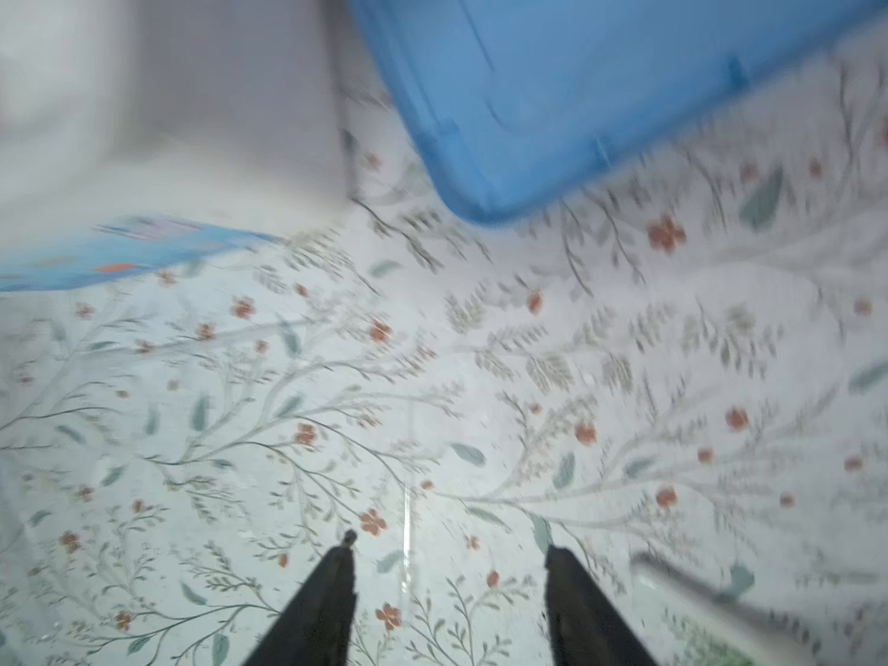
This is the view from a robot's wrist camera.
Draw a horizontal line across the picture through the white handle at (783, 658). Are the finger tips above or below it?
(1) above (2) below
1
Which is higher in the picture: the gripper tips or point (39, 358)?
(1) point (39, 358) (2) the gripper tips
1
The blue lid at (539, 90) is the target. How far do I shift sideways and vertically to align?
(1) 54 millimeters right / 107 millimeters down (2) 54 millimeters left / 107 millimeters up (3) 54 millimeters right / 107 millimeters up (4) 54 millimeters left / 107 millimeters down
3
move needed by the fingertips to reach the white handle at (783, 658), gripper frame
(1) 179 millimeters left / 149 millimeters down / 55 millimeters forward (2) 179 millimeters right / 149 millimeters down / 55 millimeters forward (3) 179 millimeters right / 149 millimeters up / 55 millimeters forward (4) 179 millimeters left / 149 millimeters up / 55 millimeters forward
2
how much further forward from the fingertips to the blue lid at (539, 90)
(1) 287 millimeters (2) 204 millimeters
2
